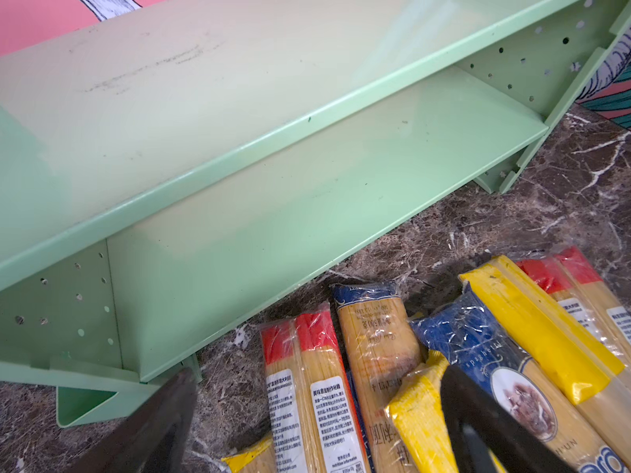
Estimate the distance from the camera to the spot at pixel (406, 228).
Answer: Approximately 405mm.
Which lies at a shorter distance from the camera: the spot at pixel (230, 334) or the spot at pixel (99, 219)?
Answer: That would be the spot at pixel (99, 219).
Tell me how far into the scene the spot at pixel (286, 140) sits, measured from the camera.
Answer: I'd say 126mm.
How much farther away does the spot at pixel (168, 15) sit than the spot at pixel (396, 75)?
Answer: The gap is 63mm.
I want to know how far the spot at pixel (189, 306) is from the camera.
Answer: The camera is 244mm from the spot at pixel (189, 306).
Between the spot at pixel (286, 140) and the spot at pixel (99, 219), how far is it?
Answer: My estimate is 84mm.
